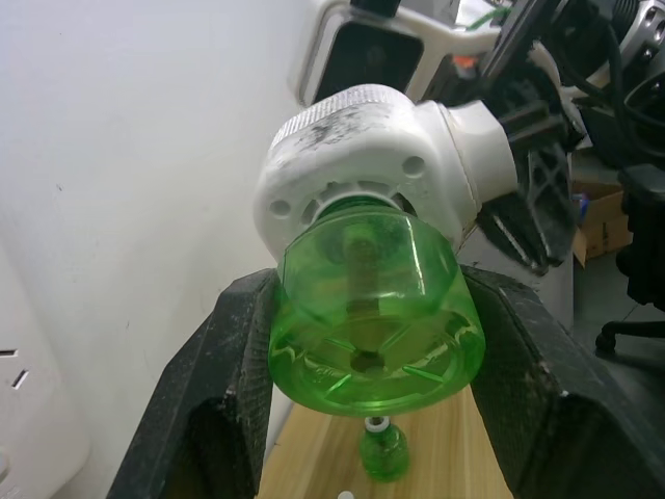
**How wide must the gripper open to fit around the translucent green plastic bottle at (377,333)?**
0.038 m

